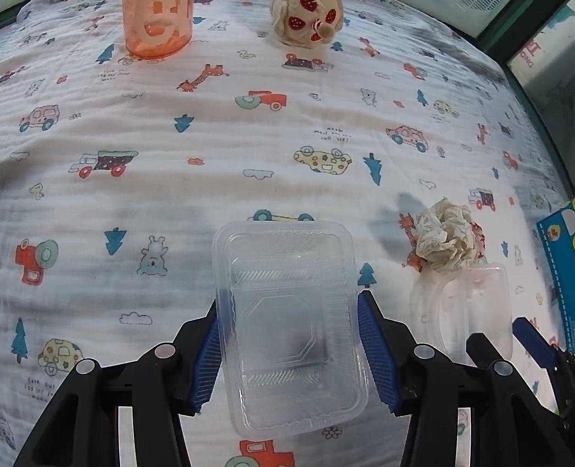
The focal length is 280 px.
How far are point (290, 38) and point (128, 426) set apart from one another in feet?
1.25

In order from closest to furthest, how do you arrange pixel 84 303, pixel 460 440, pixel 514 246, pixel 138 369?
pixel 138 369, pixel 84 303, pixel 460 440, pixel 514 246

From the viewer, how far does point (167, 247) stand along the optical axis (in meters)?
0.17

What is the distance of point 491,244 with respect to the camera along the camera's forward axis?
25.3 cm

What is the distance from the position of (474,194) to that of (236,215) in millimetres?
259

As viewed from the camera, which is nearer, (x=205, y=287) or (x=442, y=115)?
(x=205, y=287)

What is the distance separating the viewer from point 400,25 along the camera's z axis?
384 mm

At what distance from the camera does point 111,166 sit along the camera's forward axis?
18.0cm

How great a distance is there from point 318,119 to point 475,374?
232mm

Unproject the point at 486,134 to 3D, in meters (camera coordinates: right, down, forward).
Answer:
(0.300, -0.148, 0.331)

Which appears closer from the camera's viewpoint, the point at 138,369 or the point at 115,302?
the point at 138,369

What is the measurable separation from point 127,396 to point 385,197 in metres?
0.23

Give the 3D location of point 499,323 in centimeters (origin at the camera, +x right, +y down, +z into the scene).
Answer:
(21.9, 9.6, 22.2)

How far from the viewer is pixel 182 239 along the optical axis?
178mm

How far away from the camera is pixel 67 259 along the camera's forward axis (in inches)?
5.93

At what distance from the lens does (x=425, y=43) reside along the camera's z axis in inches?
15.37

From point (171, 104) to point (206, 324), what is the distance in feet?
0.64

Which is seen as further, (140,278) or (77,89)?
(77,89)

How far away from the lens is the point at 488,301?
227 mm

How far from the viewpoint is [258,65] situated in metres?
0.25

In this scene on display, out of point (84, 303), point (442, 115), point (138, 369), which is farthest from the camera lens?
point (442, 115)

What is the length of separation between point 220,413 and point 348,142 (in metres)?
0.24

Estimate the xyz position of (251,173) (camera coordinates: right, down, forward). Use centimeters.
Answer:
(-2.7, -4.5, 20.6)
